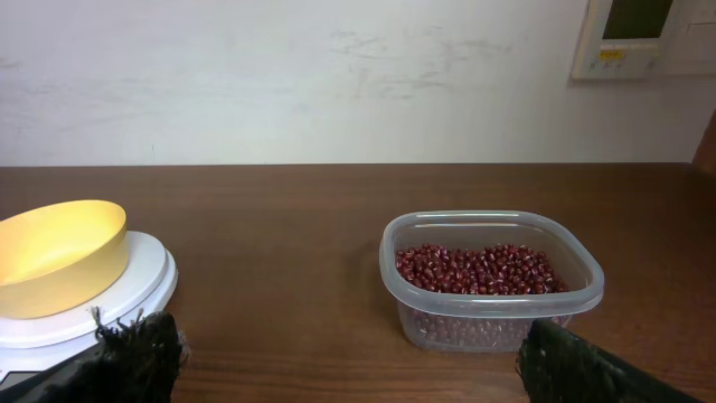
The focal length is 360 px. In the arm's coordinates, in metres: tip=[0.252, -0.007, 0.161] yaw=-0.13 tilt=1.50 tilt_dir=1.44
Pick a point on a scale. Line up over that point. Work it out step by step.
Scale: pixel (40, 340)
Where the gripper would land: below the image
Gap right in the image ≈ -0.239 m
Gap up in the image ≈ 0.118 m
Image right, in the arm's axes = (cos(yaw), sin(yaw)) = (cos(-0.13), sin(-0.13)) = (0.992, -0.130)
Image up, in the arm's axes = (-sin(yaw), cos(yaw)) = (0.130, 0.992)
Move = gap right · image right + gap up · image up = -0.239 · (0.992, -0.130) + 0.118 · (0.130, 0.992) = (-0.222, 0.148) m
Target = tip + move = (0.252, -0.007) + (-0.222, 0.148) = (0.030, 0.141) m
Length of the move = √((-0.222)² + 0.148²) = 0.267 m
Lined up before moving (within 0.02 m)? 0.267 ≥ 0.02, so no
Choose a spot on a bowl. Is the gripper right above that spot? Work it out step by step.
Bowl: pixel (63, 245)
Where the gripper would land: below the image
Gap right in the image ≈ -0.283 m
Gap up in the image ≈ 0.213 m
Image right, in the arm's axes = (cos(yaw), sin(yaw)) = (cos(-0.13), sin(-0.13)) = (0.992, -0.130)
Image up, in the arm's axes = (-sin(yaw), cos(yaw)) = (0.130, 0.992)
Move = gap right · image right + gap up · image up = -0.283 · (0.992, -0.130) + 0.213 · (0.130, 0.992) = (-0.253, 0.248) m
Target = tip + move = (0.252, -0.007) + (-0.253, 0.248) = (-0.001, 0.241) m
Length of the move = √((-0.253)² + 0.248²) = 0.354 m
Lined up (within 0.02 m)? 0.354 ≥ 0.02, so no
